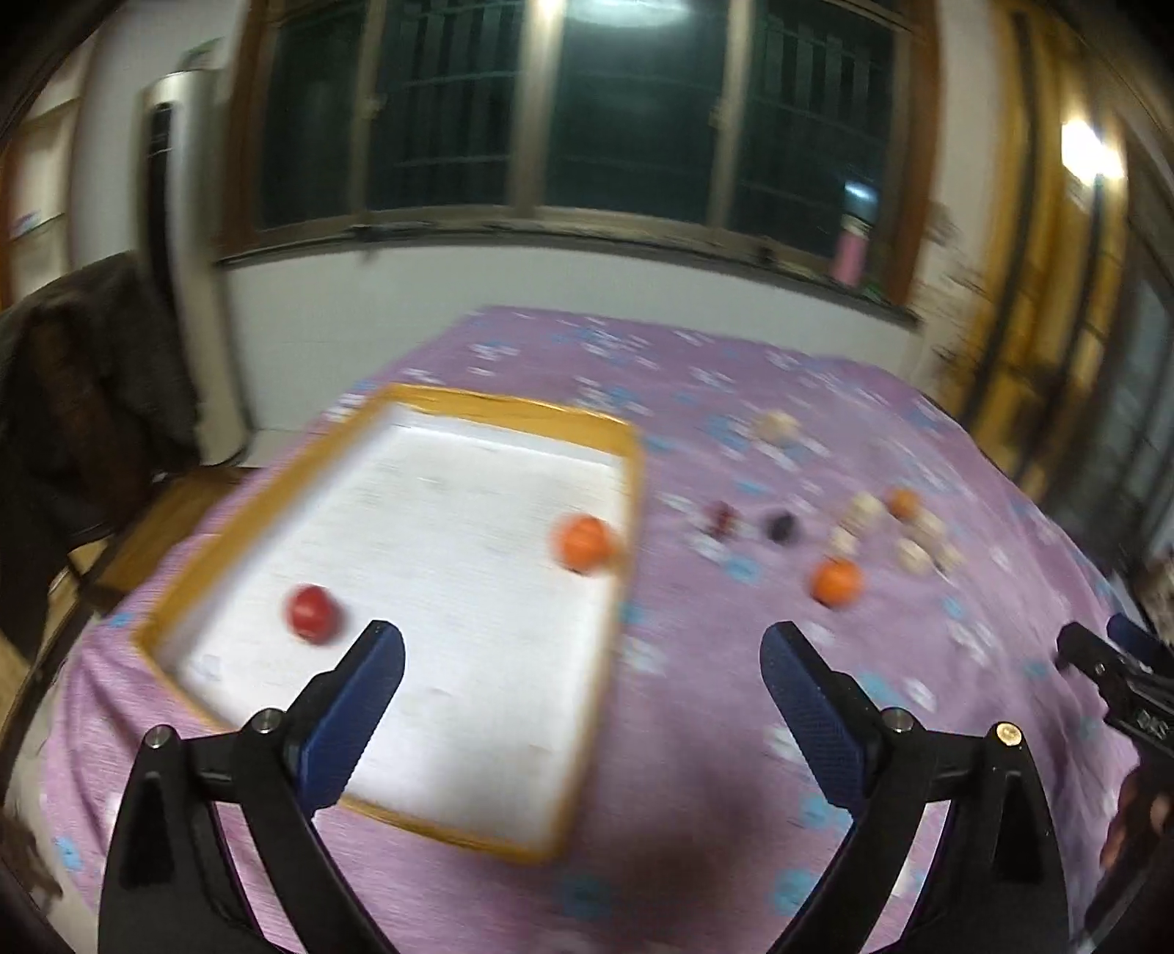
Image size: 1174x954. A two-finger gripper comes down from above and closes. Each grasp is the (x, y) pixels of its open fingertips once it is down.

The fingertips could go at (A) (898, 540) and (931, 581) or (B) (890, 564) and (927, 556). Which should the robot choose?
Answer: A

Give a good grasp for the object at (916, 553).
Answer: [[889, 545], [932, 579]]

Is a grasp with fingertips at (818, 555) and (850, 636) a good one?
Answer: Yes

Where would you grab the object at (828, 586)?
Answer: [[799, 570], [861, 614]]

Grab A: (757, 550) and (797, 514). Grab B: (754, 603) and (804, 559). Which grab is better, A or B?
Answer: A

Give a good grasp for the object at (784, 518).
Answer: [[754, 520], [803, 545]]

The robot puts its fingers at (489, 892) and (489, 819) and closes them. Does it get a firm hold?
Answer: Yes

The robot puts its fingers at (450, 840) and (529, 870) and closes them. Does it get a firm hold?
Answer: No

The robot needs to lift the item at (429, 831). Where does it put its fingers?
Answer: [[440, 875], [456, 815]]

